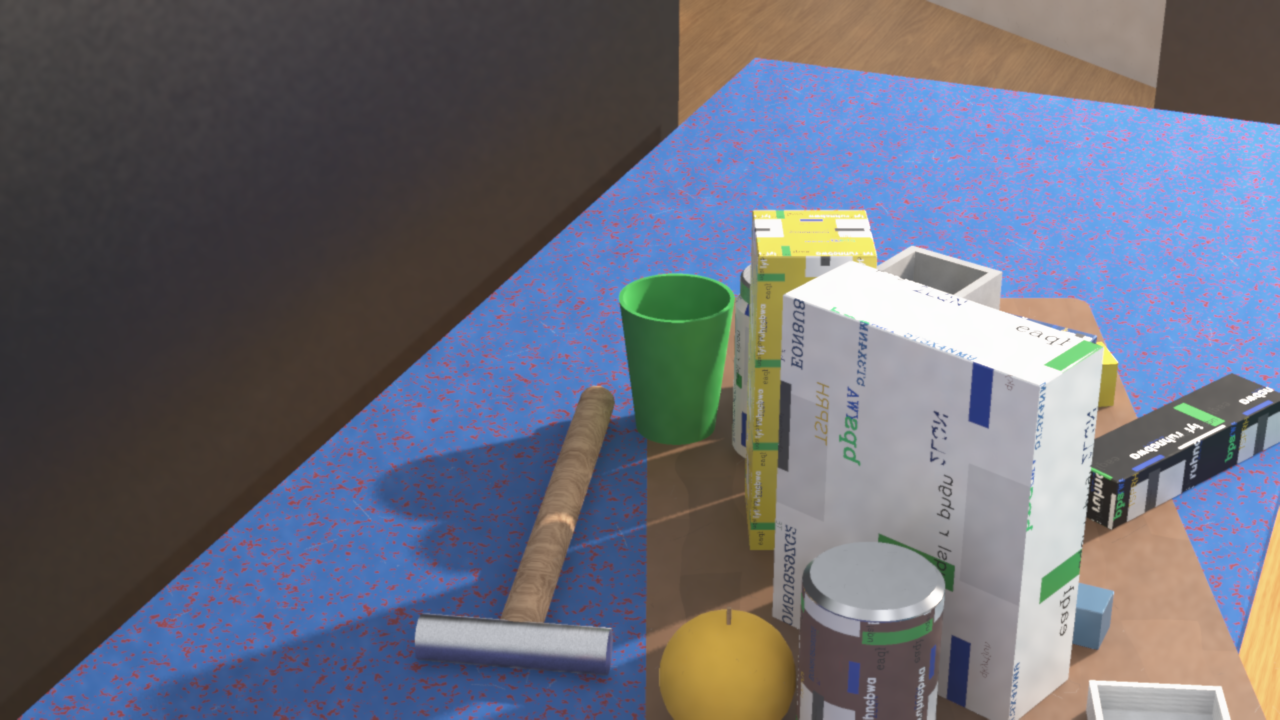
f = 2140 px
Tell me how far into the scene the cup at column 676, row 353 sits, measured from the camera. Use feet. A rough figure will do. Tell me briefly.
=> The depth is 5 feet.
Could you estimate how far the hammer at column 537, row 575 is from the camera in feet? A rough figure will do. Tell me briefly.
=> The camera is 4 feet from the hammer at column 537, row 575.
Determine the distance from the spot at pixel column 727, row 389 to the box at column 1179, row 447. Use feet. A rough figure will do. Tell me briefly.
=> approx 1 foot
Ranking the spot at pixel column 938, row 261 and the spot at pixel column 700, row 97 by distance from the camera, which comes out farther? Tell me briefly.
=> The spot at pixel column 700, row 97, by depth.
